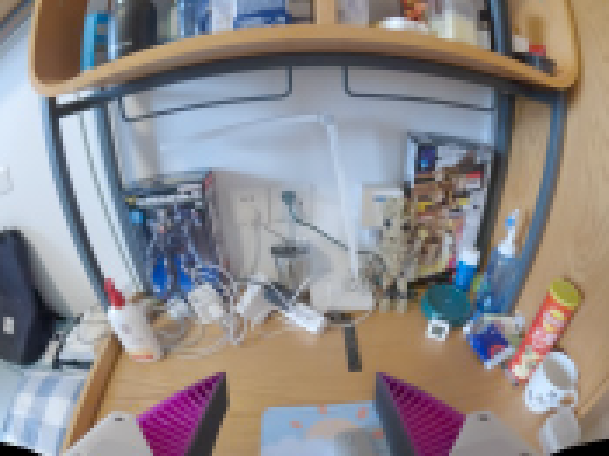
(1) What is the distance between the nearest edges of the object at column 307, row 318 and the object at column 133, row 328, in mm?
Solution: 271
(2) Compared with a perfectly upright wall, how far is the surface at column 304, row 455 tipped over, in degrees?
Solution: 89
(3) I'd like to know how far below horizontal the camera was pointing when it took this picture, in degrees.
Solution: 28
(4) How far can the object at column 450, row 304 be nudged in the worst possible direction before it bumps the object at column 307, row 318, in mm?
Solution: 219
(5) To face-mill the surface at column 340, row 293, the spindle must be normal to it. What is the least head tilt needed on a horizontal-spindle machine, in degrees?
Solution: 88
